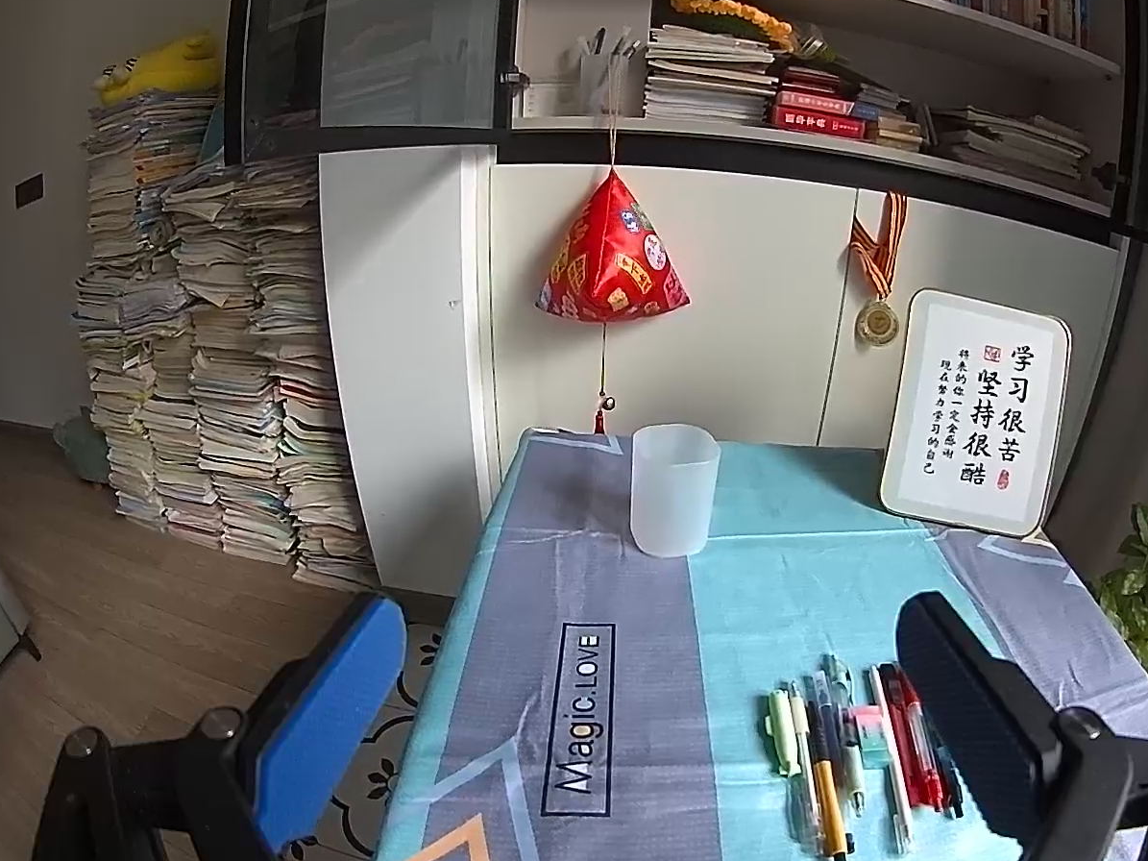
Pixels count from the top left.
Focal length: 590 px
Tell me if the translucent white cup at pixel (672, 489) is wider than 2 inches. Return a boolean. true
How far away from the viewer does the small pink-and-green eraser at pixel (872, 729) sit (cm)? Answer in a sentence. The z-distance from the camera to the small pink-and-green eraser at pixel (872, 729) is 33.0 centimeters.
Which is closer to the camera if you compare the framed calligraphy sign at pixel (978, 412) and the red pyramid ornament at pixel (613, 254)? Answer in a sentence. Checking the framed calligraphy sign at pixel (978, 412) against the red pyramid ornament at pixel (613, 254), the one with less depth is the framed calligraphy sign.
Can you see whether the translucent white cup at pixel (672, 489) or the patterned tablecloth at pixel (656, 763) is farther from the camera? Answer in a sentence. Between the patterned tablecloth at pixel (656, 763) and the translucent white cup at pixel (672, 489), the one that lies farther from the camera is the translucent white cup.
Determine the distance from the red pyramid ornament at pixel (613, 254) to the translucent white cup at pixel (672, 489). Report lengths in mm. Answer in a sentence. The red pyramid ornament at pixel (613, 254) and the translucent white cup at pixel (672, 489) are 334 millimeters apart.
